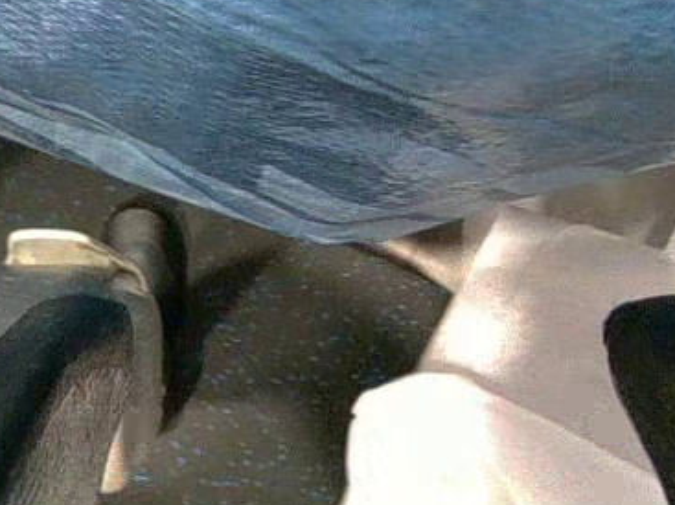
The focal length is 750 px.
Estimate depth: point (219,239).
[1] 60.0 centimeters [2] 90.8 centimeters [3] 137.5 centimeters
[1]

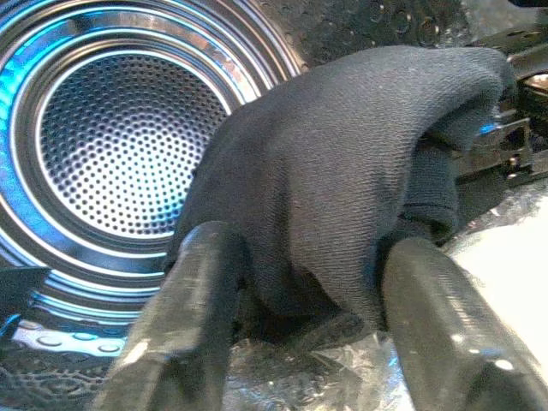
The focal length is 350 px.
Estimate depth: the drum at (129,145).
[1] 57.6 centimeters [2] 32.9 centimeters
[1]

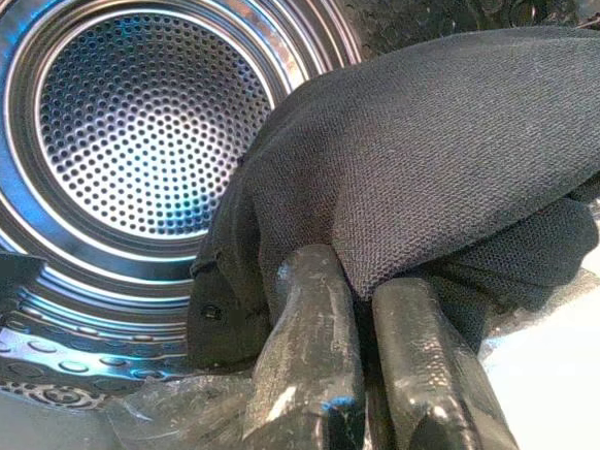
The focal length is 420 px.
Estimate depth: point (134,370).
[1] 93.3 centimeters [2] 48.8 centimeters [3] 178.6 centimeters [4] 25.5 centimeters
[2]

